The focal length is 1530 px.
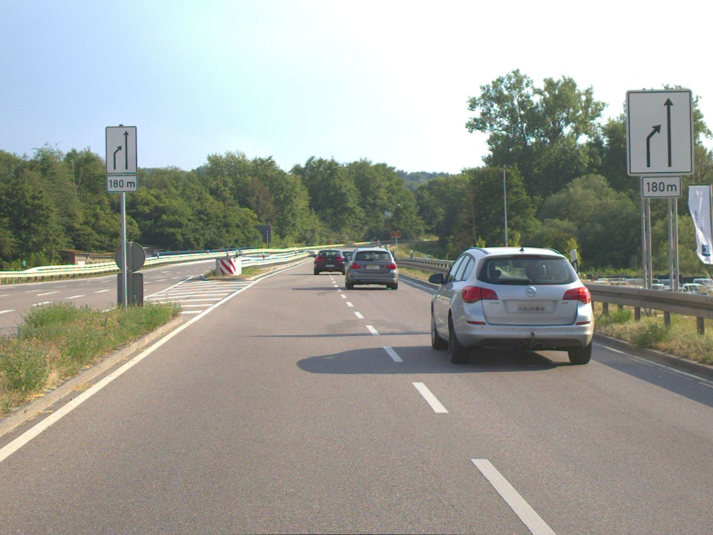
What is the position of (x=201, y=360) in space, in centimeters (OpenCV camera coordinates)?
(-201, 121, 1984)

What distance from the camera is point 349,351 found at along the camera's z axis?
21.7m

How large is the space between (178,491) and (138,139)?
20.0 meters

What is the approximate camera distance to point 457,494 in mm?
9435

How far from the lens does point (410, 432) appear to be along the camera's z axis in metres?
12.4

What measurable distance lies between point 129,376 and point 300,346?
5695mm

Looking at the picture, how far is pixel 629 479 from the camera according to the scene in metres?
10.0

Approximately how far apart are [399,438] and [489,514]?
3348 mm

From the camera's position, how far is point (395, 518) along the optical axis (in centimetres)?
867

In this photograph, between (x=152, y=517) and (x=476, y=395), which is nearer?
(x=152, y=517)

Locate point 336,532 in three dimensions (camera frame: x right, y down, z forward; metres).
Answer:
(-0.11, 1.40, 8.15)

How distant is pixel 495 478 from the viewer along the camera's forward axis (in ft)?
32.9

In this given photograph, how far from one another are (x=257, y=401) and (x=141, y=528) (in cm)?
659

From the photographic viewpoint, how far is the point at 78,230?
93.6 feet

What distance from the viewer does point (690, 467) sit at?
10659mm

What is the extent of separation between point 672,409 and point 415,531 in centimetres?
677

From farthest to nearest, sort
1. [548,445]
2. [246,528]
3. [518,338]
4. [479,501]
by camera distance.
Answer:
[518,338]
[548,445]
[479,501]
[246,528]

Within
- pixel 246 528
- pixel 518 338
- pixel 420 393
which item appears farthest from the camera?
pixel 518 338

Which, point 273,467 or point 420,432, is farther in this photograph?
point 420,432

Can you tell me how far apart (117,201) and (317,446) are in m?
17.9

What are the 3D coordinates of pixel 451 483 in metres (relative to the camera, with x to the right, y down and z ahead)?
(0.61, 1.39, 9.88)

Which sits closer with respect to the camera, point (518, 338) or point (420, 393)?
point (420, 393)

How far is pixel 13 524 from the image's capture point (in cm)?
820
